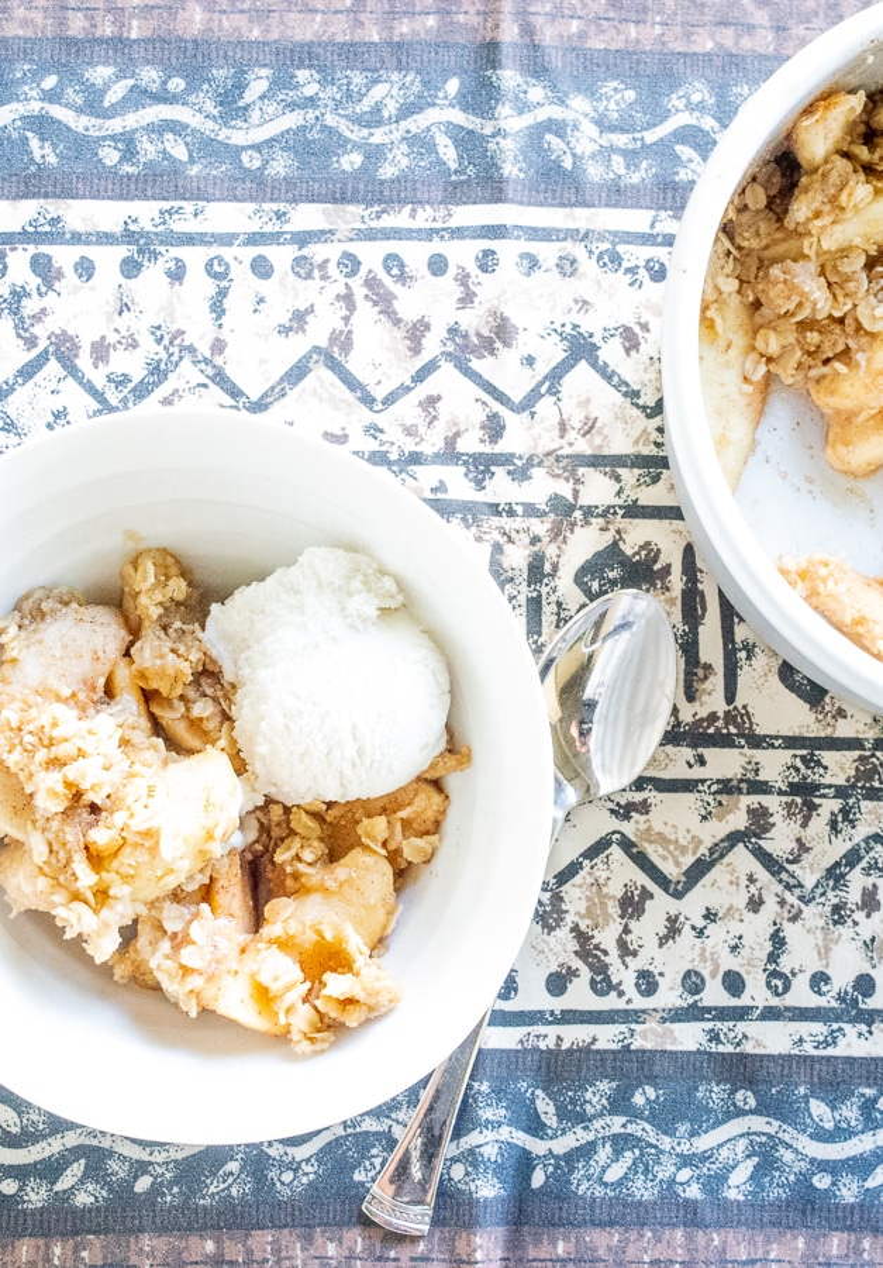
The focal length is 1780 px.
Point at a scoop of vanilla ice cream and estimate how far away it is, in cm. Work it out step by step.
Pixel: (331, 679)
Opposite edges: (280, 569), (379, 795)
Span in the image = √((379 - 280)² + (795 - 569)²) = 247 px
Actual span ≈ 5.6 cm
Distance from the camera = focal length · actual span / span in the image = 1780 · 5.6 / 247 = 40.4 cm
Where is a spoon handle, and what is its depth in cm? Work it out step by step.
Pixel: (434, 1116)
Opposite edges: (392, 1230), (569, 786)
Span in the image = √((569 - 392)² + (1230 - 786)²) = 478 px
Actual span ≈ 11.9 cm
Distance from the camera = focal length · actual span / span in the image = 1780 · 11.9 / 478 = 44.3 cm
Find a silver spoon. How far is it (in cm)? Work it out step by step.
Pixel: (587, 765)
Opposite edges: (390, 1227), (649, 596)
Span in the image = √((649 - 390)² + (1227 - 596)²) = 682 px
Actual span ≈ 17.1 cm
Distance from the camera = focal length · actual span / span in the image = 1780 · 17.1 / 682 = 44.6 cm
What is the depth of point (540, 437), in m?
0.457
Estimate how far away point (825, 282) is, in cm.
44.6
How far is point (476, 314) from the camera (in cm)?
46.0
